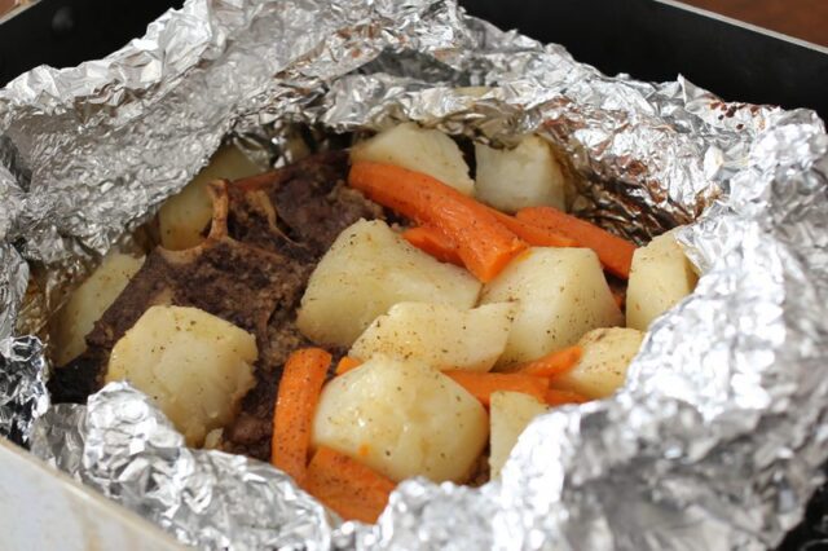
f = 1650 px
- How far is the cooked beef from where the picture was taken (cm)?
= 66.1
- How big is the cooked potato at (374,283) along its longest side (cm)?
= 6.6
- How far would I have to move to get from the carrot slice at (441,215) to the cooked beef at (241,278) in a straight line (cm)?
= 8.6
